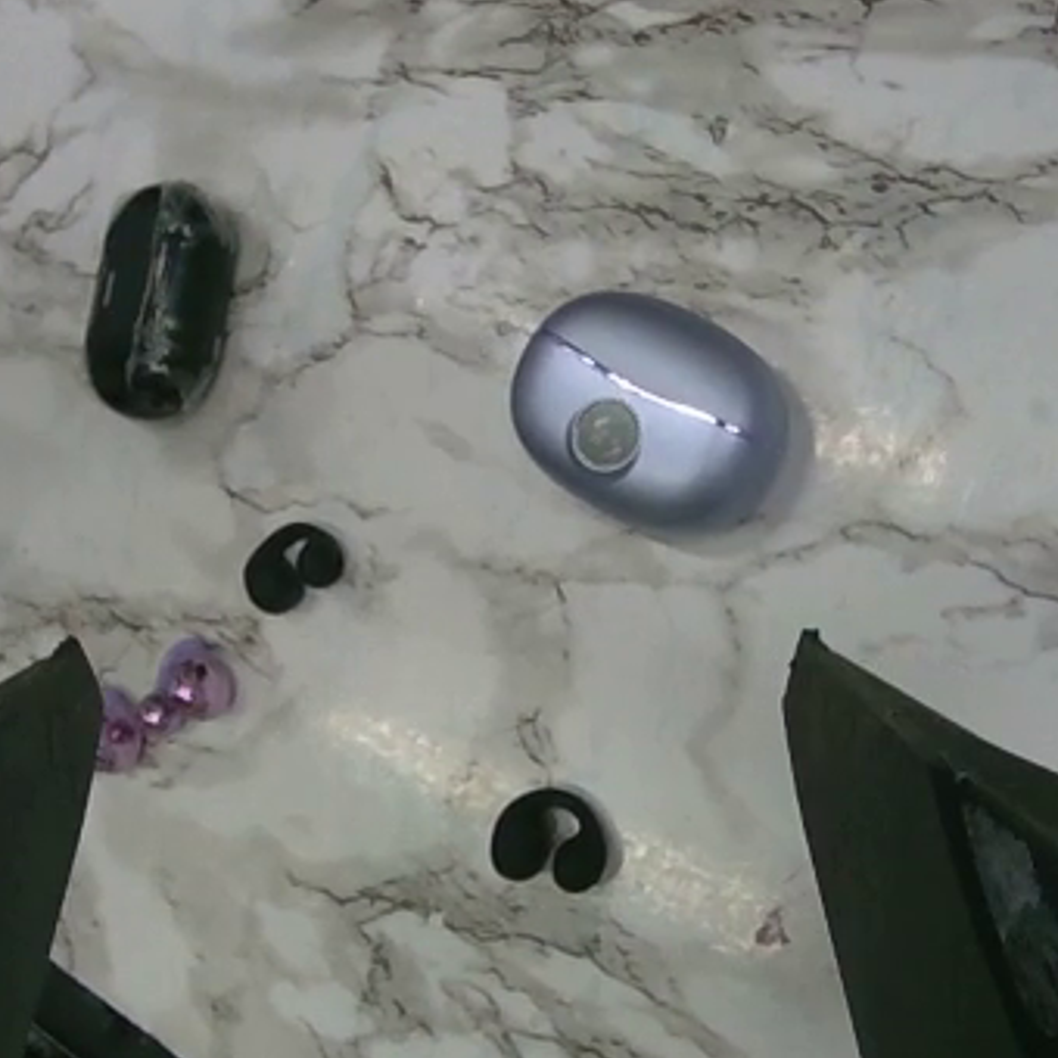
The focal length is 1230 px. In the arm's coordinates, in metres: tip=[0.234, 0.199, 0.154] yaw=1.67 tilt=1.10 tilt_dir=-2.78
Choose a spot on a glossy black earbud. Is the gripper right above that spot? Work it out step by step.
Glossy black earbud: pixel (297, 558)
Spot straight below the gripper: (745, 698)
Offset right in the image ~ -0.118 m
Offset up in the image ~ 0.039 m
Image right, in the arm's axes = (cos(yaw), sin(yaw)) = (cos(1.67), sin(1.67)) = (-0.099, 0.995)
Image up, in the arm's axes = (-sin(yaw), cos(yaw)) = (-0.995, -0.099)
Move = offset right * image right + offset up * image up = -0.118 * (-0.099, 0.995) + 0.039 * (-0.995, -0.099) = (-0.027, -0.121) m
Target = tip + move = (0.234, 0.199) + (-0.027, -0.121) = (0.207, 0.078) m
Length of the move = sqrt((-0.027)**2 + (-0.121)**2) = 0.124 m
Lined up (within 0.02 m)? 0.124 >= 0.02, so no
